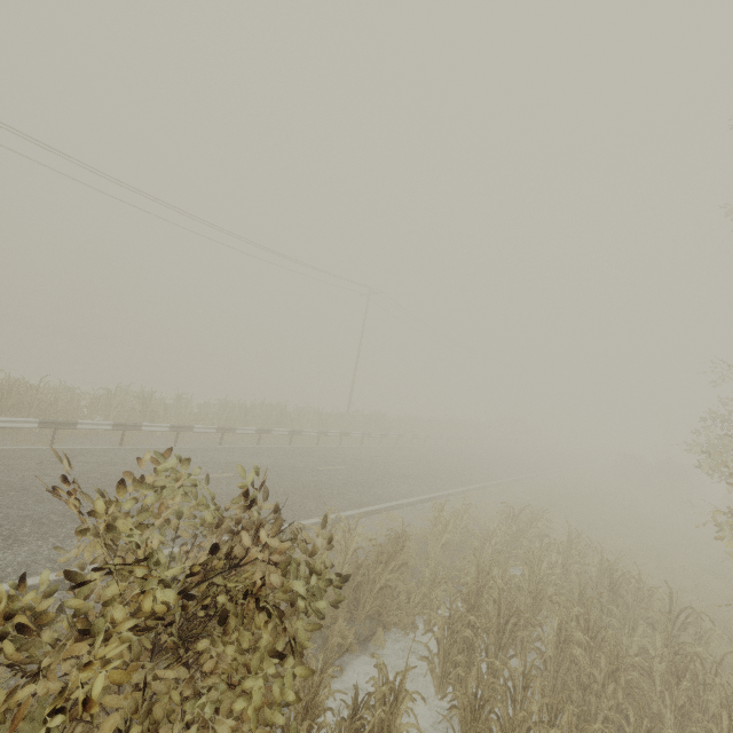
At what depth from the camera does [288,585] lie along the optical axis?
3.36 metres

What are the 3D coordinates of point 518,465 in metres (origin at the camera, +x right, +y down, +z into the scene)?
(12.46, 8.13, 30.09)

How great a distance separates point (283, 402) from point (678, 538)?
34613 millimetres

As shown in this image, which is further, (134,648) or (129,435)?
(129,435)

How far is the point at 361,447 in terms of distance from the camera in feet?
75.7

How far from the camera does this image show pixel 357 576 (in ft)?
24.2

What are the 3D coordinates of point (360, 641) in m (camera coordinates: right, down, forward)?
(-0.12, 5.21, 6.93)

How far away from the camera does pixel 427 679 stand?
6676mm

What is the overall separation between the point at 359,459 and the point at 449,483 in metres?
4.82

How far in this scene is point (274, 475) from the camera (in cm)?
1362

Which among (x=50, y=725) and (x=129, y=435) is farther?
(x=129, y=435)

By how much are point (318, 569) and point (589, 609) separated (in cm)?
580

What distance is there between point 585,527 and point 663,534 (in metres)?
4.68

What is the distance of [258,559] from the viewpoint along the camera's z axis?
10.6ft

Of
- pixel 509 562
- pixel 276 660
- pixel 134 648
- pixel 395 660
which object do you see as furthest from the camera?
pixel 509 562

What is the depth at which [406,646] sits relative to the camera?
7312mm

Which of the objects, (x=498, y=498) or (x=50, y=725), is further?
(x=498, y=498)

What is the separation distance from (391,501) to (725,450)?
11043mm

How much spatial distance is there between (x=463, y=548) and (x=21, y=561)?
10880 mm

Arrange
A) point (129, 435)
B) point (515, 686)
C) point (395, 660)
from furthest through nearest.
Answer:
point (129, 435)
point (395, 660)
point (515, 686)
